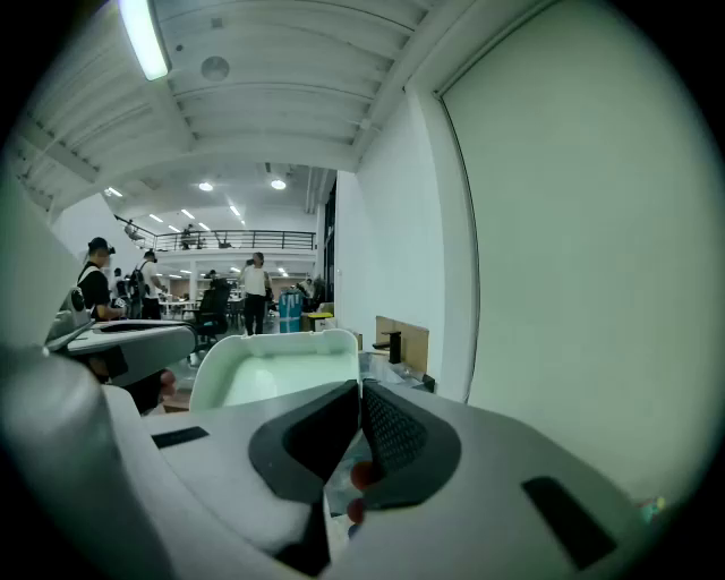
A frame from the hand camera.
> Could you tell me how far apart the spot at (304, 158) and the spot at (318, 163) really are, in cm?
19.4
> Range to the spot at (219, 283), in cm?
232.5
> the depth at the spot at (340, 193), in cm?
289.3
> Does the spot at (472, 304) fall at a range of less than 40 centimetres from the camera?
No
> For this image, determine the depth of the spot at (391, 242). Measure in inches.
46.3
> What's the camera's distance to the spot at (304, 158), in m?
1.623
